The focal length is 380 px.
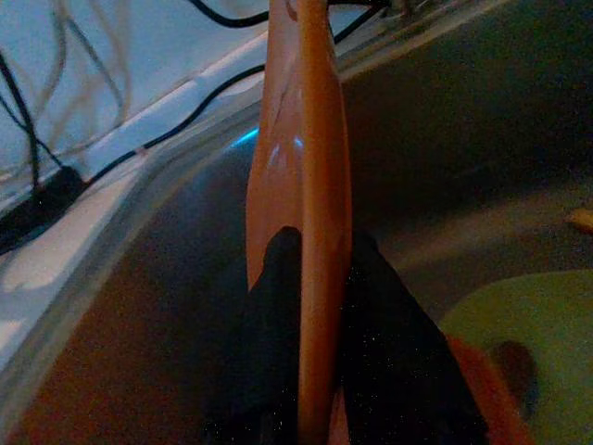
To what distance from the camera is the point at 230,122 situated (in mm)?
315

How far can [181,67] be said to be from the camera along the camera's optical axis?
0.36 meters

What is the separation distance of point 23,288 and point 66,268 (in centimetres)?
5.9

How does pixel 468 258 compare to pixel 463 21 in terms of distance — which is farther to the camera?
pixel 468 258

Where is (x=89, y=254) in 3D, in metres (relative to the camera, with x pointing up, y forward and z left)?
(-0.027, 0.267, 0.151)

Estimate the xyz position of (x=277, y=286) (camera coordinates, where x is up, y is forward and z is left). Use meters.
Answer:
(-0.013, 0.068, 0.003)

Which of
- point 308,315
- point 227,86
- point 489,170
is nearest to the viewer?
point 308,315

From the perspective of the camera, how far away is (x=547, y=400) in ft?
0.68

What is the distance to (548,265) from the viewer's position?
265 millimetres

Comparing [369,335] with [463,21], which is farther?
[463,21]

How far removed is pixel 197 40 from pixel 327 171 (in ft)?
1.09

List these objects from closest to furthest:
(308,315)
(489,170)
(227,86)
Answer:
(308,315), (489,170), (227,86)

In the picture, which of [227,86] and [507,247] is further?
[227,86]

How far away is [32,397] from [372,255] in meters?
0.20

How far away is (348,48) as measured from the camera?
0.958ft

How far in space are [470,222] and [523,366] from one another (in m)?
0.12

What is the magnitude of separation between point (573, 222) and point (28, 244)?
1.643 feet

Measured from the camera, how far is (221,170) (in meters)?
0.29

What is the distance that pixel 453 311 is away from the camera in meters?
0.27

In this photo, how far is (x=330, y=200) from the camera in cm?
6.7

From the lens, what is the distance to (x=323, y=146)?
0.07m

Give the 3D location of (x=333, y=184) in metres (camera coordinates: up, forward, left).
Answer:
(0.006, 0.068, -0.007)

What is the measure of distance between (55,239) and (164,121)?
15.6 centimetres
